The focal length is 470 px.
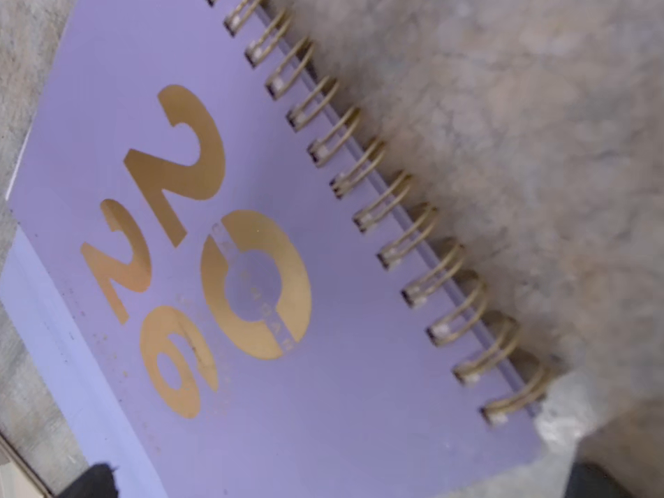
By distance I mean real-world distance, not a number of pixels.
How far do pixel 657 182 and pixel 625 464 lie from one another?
52 mm

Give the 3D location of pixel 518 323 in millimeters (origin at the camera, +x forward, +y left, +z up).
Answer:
(96, -39, -14)

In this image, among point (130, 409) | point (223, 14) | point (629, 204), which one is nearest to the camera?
point (629, 204)

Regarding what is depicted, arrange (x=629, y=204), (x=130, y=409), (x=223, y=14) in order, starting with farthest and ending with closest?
(x=130, y=409)
(x=223, y=14)
(x=629, y=204)

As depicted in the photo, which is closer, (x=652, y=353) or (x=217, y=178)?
(x=652, y=353)

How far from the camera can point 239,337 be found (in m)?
0.134

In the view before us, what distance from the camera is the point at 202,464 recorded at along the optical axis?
16.7cm

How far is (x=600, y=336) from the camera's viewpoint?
3.44 inches

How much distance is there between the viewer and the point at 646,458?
0.088 meters

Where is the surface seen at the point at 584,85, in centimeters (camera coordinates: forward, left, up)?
(7.8, -4.3, 2.6)

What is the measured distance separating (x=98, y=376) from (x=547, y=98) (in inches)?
7.68

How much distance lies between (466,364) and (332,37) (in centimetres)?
7.2

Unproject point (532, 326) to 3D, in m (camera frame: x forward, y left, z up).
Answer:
(0.094, -0.041, -0.014)

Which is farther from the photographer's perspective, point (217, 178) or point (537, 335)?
point (217, 178)

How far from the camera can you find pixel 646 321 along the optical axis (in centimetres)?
8.2

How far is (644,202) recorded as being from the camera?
7.8cm

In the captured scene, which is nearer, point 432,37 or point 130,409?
point 432,37

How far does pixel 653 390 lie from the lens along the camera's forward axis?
84 millimetres

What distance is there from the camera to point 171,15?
118 mm

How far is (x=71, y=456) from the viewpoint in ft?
0.834

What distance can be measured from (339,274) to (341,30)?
0.167ft

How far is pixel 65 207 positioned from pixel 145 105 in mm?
66

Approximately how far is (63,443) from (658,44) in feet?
0.967
